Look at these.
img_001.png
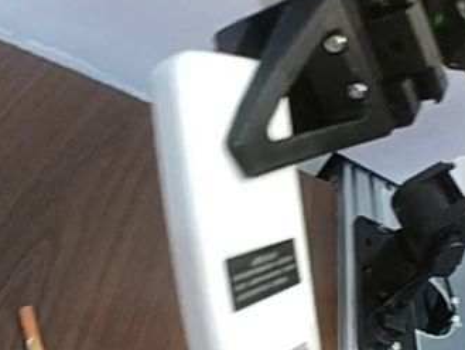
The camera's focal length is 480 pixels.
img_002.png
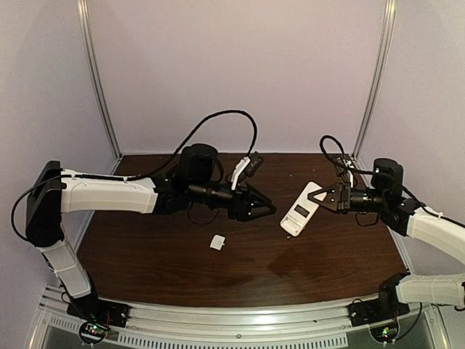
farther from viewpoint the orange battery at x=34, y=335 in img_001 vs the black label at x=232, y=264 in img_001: The orange battery.
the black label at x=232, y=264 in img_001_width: 1.7 cm.
